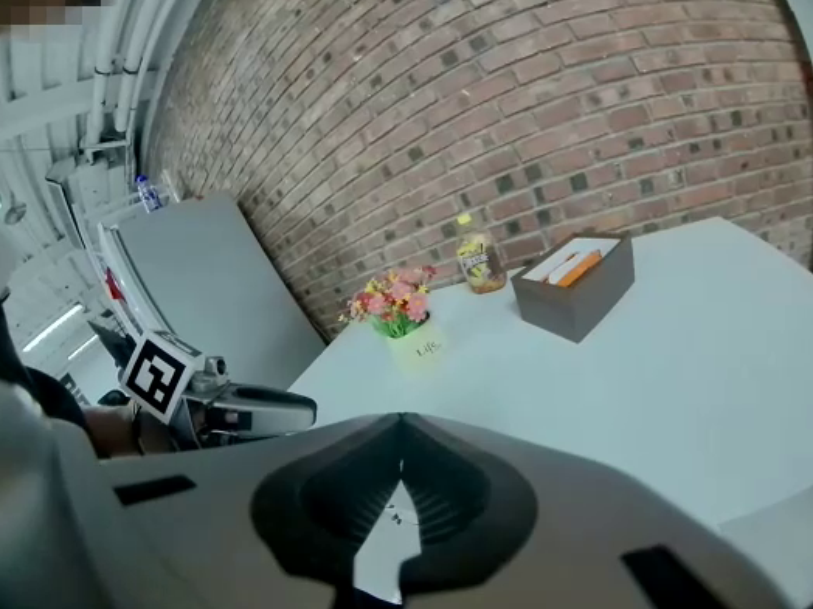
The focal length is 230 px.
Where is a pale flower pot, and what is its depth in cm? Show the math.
Position in the image: (418, 350)
Endpoints: (394, 359), (441, 335)
Span in pixels = sqrt((441 - 394)^2 + (359 - 335)^2) = 53 px
Physical span: about 10.4 cm
Depth = focal length * physical span / span in pixels = 230 * 10.4 / 53 = 45.1 cm
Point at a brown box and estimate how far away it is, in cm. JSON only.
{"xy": [570, 312], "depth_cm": 29.5}
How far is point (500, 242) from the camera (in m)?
0.626
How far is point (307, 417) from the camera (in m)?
0.200
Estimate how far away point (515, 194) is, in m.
0.545
